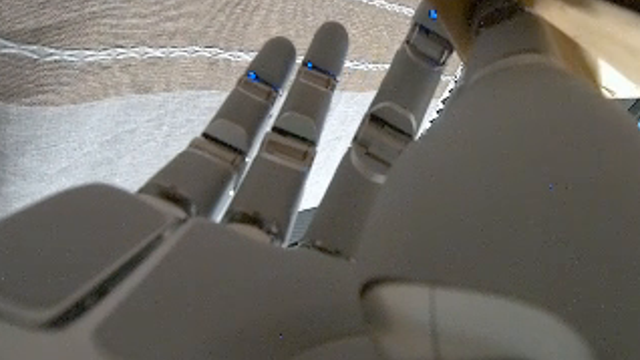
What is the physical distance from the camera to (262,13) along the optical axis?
0.542 metres

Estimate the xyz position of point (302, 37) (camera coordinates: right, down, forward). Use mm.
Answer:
(-20, -181, 606)

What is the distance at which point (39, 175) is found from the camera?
0.513 metres

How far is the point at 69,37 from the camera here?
0.438 meters

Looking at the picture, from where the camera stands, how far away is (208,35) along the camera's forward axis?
1.708 feet

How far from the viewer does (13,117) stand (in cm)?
46.3

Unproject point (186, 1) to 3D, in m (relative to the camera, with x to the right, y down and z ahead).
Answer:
(-0.134, -0.172, 0.476)

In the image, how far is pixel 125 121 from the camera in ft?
1.740

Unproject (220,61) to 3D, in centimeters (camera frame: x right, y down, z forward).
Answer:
(-11.5, -13.3, 55.3)

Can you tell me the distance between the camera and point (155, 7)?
0.461 m

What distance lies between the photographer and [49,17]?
16.51 inches

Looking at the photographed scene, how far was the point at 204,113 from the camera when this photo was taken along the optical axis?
1.962 feet
